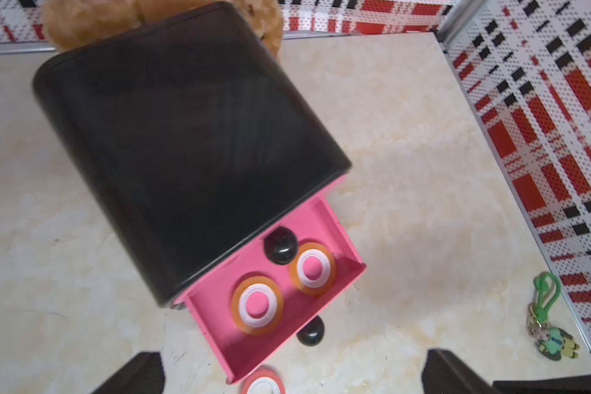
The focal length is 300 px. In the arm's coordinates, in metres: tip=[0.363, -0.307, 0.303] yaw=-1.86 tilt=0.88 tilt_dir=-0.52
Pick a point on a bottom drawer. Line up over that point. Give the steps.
Bottom drawer: pixel (241, 349)
Going straight down, the gripper lands at: (229, 338)
Error right in the picture ≈ 0.011 m
Error up in the picture ≈ -0.008 m
Picture right, in the arm's axes = (cos(yaw), sin(yaw)) = (cos(-1.86), sin(-1.86)) = (-0.285, -0.958)
Picture up, in the arm's axes = (-sin(yaw), cos(yaw)) = (0.958, -0.285)
Move = error right × picture right + error up × picture up = 0.011 × (-0.285, -0.958) + (-0.008) × (0.958, -0.285) = (-0.011, -0.008) m
New position = tip + move = (0.363, -0.307) + (-0.011, -0.008) = (0.352, -0.315) m
Length of the move = √((-0.011)² + (-0.008)²) = 0.014 m
Already lined up (within 0.02 m)? 0.014 < 0.02, so yes
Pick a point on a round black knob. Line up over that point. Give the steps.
Round black knob: pixel (282, 242)
Going straight down, the gripper lands at: (229, 338)
Error right in the picture ≈ 0.030 m
Error up in the picture ≈ 0.071 m
Picture right, in the arm's axes = (cos(yaw), sin(yaw)) = (cos(-1.86), sin(-1.86)) = (-0.285, -0.958)
Picture up, in the arm's axes = (-sin(yaw), cos(yaw)) = (0.958, -0.285)
Move = error right × picture right + error up × picture up = 0.030 × (-0.285, -0.958) + 0.071 × (0.958, -0.285) = (0.059, -0.049) m
New position = tip + move = (0.363, -0.307) + (0.059, -0.049) = (0.422, -0.356) m
Length of the move = √(0.059² + (-0.049)²) = 0.077 m
Already lined up (within 0.02 m)? 0.077 ≥ 0.02, so no
